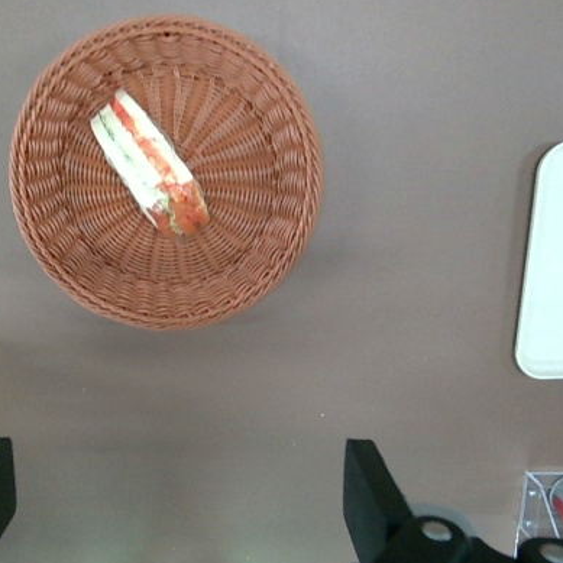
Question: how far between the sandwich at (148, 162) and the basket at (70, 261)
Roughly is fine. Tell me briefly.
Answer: Close to 15 cm.

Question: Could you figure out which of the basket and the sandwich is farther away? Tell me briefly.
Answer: The basket is farther.

